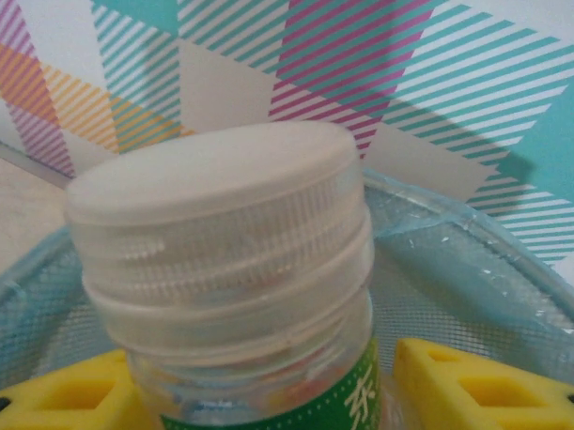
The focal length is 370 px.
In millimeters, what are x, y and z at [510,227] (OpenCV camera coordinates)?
(176, 10, 292)

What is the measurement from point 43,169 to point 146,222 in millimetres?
563

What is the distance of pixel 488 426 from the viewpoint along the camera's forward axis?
55 millimetres

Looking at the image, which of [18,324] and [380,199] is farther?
[380,199]

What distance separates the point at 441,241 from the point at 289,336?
0.154 metres

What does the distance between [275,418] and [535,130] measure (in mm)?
254

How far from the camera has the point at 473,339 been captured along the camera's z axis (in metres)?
0.207

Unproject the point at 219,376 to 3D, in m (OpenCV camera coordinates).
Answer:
(-0.011, 0.026, 0.059)

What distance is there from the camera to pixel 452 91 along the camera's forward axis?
24.1 centimetres

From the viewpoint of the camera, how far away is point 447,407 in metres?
0.065

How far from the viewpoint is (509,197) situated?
0.275 m

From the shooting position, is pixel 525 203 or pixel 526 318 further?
pixel 525 203

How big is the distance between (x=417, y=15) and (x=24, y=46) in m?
0.387

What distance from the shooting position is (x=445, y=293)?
0.677 feet

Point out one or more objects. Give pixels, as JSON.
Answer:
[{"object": "clear bottle", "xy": [228, 274]}]

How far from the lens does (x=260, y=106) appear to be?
0.310m

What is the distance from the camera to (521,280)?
0.177 m

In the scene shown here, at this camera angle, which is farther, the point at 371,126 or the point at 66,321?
the point at 371,126
